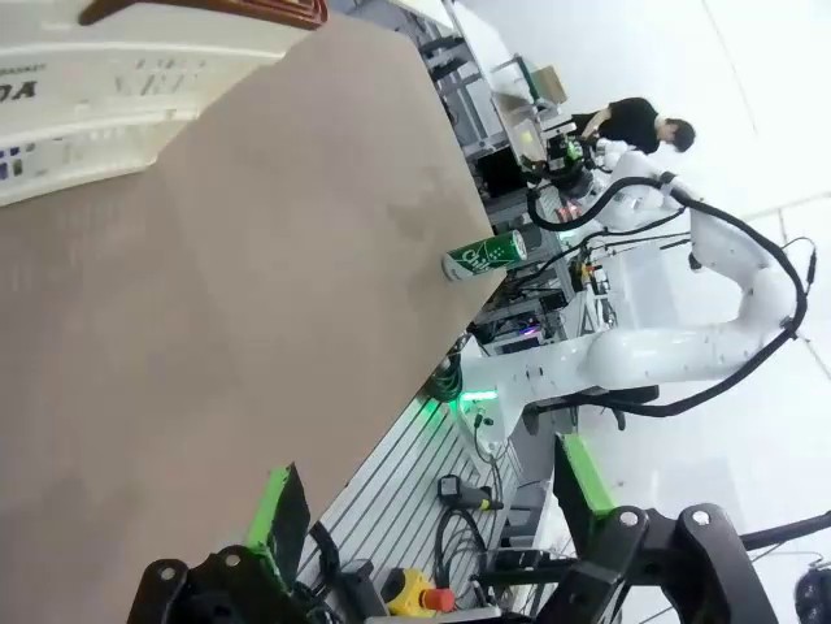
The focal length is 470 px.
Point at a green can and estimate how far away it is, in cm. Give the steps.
Location: (503, 250)
Edges: (443, 268), (523, 243)
Span in pixels = √((523 − 443)² + (268 − 243)²) = 84 px
Actual span ≈ 14.2 cm
Depth = focal length × actual span ÷ span in pixels = 470 × 14.2 ÷ 84 = 79.5 cm
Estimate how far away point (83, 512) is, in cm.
23.3
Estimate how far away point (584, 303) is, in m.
2.500
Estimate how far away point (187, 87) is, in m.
0.238
